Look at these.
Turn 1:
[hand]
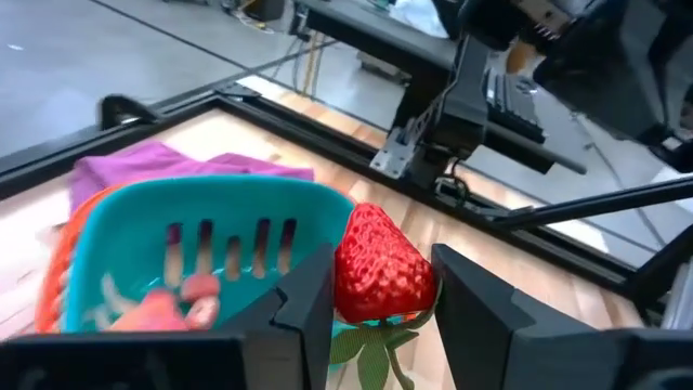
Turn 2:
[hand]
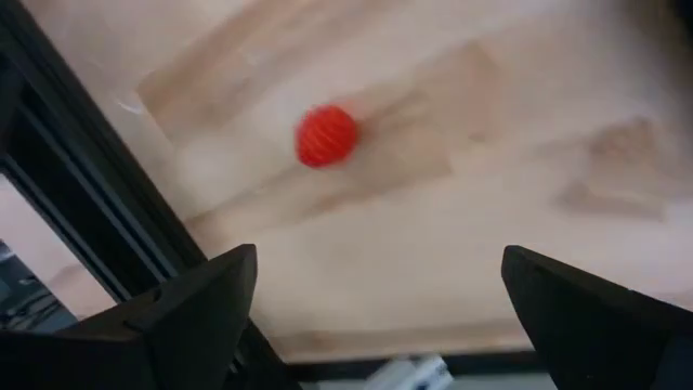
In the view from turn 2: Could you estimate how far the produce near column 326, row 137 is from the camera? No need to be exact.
15 cm.
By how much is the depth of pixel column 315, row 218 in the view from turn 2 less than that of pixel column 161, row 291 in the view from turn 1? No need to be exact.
11 cm.
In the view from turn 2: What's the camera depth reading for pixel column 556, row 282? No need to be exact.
8 cm.
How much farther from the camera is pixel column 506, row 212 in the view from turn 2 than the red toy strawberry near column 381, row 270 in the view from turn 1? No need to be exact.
6 cm.
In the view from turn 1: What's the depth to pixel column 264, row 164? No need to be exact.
50 cm.
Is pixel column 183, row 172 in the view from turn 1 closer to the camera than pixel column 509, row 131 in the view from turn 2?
No.
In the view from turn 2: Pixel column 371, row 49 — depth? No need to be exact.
14 cm.
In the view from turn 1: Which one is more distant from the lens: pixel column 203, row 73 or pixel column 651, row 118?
Pixel column 203, row 73.
